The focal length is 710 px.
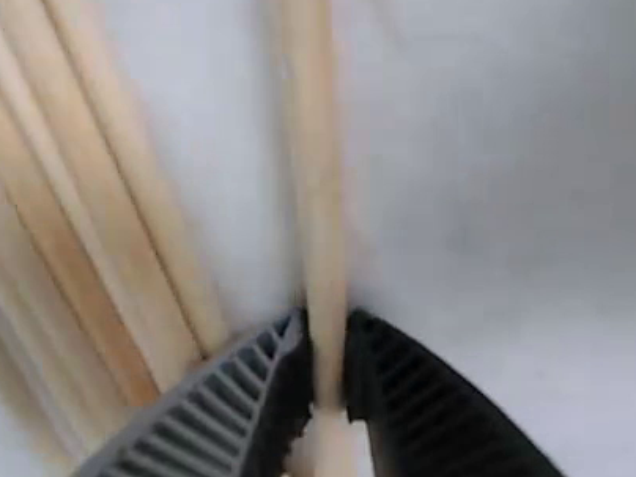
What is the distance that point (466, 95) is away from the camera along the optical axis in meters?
0.103

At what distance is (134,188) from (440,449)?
6.8cm

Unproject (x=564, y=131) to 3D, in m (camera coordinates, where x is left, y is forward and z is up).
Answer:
(-0.036, 0.104, 0.016)

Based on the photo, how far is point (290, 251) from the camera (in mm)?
132

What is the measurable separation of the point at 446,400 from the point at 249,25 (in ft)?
0.224

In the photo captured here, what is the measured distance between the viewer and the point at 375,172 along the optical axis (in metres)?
0.112

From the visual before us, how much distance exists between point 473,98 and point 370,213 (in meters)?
0.026

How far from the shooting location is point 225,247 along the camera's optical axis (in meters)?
0.135

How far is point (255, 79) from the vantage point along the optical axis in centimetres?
10.7

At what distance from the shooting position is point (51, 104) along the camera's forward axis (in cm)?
11.9

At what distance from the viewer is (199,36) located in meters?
0.104

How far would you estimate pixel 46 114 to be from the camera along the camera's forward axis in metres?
0.120

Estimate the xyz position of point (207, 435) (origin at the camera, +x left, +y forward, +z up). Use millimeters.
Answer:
(17, 115, -31)

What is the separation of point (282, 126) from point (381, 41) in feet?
0.071

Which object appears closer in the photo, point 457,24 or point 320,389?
point 457,24

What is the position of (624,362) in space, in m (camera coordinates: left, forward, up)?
(-0.055, 0.128, -0.022)

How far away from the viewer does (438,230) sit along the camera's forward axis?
11.8 cm

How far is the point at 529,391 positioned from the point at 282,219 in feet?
0.185

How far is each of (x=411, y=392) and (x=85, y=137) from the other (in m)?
0.071
